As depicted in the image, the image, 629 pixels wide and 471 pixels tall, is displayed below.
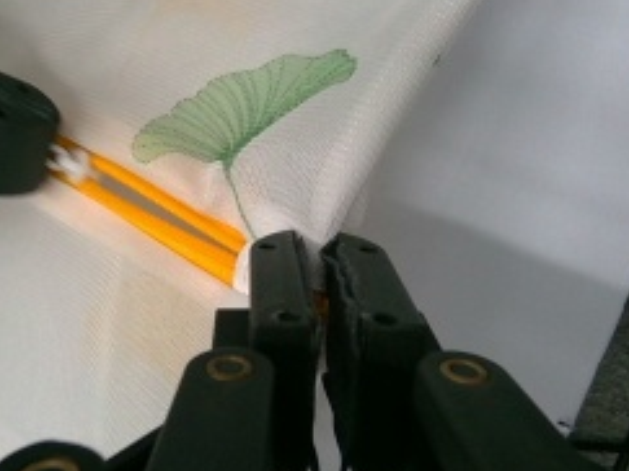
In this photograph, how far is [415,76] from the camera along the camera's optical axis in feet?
0.370

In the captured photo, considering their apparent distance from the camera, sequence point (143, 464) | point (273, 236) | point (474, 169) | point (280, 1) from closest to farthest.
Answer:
1. point (143, 464)
2. point (273, 236)
3. point (474, 169)
4. point (280, 1)

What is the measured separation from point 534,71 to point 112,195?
11.2 cm

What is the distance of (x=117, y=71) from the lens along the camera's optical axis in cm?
16.3

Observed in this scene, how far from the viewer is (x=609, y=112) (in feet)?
0.412

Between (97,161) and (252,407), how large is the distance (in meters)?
0.119

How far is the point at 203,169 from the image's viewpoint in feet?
0.448

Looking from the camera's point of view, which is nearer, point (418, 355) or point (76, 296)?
point (418, 355)

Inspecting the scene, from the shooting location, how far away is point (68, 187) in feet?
0.530

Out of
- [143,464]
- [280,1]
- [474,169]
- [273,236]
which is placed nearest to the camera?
[143,464]

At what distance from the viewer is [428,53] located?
0.113m

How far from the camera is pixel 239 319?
0.294 ft

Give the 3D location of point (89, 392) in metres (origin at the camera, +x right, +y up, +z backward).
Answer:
(-0.062, -0.043, -0.150)

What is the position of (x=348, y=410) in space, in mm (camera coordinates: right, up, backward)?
(4, -24, -79)

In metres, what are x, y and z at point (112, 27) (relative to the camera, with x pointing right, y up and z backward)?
(-0.062, 0.064, -0.167)

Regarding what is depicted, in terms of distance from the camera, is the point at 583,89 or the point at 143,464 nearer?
the point at 143,464

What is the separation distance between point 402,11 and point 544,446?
0.093m

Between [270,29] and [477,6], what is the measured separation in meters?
0.053

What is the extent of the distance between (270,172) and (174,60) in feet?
0.194

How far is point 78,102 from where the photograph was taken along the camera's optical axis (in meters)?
0.164

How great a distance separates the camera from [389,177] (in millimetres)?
124

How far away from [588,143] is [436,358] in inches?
2.98

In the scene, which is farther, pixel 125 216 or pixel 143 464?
pixel 125 216
